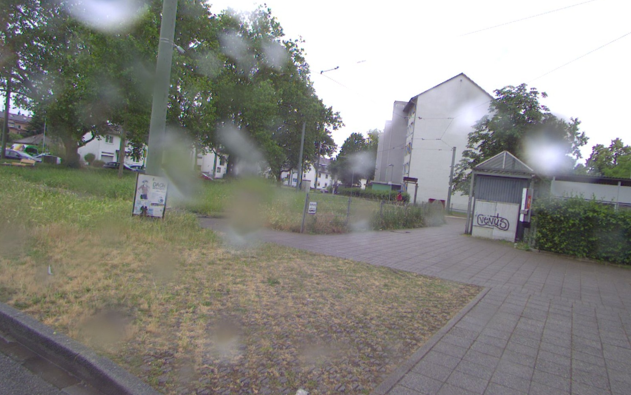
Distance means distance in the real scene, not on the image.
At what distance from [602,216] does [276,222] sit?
9163mm

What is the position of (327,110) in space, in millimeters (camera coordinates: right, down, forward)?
(1436, -9356, 46785)

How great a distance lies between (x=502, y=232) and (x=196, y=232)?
1122cm

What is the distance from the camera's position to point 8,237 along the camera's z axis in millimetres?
6591

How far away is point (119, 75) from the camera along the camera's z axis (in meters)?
21.1

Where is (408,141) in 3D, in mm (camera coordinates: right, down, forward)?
(13426, -7806, 59614)

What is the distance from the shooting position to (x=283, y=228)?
12224 mm

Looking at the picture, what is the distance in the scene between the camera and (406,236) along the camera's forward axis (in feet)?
44.7

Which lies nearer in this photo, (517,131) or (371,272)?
(371,272)

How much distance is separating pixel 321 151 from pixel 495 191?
1992 inches

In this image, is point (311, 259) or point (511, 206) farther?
point (511, 206)

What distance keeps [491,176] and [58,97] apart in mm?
26295

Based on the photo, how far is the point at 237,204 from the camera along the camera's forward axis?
1718 centimetres

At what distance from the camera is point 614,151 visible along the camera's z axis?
222 ft

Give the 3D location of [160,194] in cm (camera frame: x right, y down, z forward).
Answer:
(-340, -7, 938)

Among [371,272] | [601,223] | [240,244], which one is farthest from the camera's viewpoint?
[601,223]

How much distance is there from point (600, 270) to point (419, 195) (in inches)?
1765

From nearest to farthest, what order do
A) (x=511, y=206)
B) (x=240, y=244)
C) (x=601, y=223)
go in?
1. (x=240, y=244)
2. (x=601, y=223)
3. (x=511, y=206)

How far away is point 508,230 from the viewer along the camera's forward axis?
15.1 m

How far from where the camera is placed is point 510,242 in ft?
48.8

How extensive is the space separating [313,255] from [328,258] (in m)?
0.40

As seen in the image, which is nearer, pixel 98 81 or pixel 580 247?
pixel 580 247

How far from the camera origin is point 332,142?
62.0m
